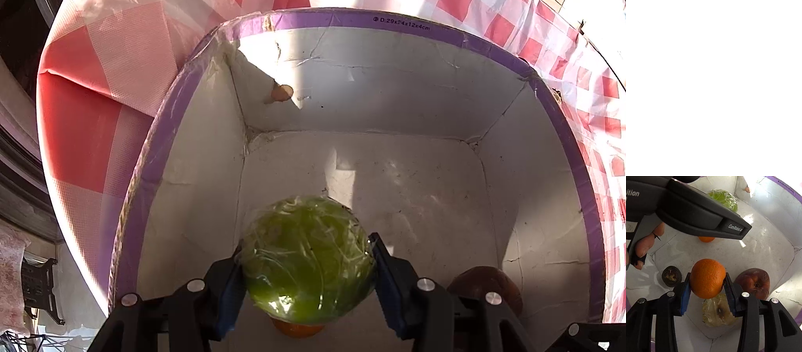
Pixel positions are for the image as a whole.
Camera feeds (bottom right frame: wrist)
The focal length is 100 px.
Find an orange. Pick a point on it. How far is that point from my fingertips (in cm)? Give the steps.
Where the fingertips would meet: pixel (708, 278), depth ≈ 12.9 cm
Orange: pixel (707, 278), depth ≈ 9.3 cm
Forward = object depth - fingertip depth = 9.3 - 12.9 = -3.6 cm
Right of the fingertips ≈ -0.1 cm
Down from the fingertips ≈ -1.1 cm
Straight-line distance = √(forward² + right² + down²) = √((-3.6)² + (-0.1)² + (-1.1)²) = 3.8 cm
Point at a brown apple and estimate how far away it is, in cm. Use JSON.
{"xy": [753, 282], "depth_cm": 12.9}
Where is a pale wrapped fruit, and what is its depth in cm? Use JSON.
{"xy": [716, 312], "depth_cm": 14.1}
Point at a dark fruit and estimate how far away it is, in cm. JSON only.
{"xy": [671, 276], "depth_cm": 17.2}
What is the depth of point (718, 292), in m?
0.099
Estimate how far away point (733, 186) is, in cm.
21.8
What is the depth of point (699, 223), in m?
0.051
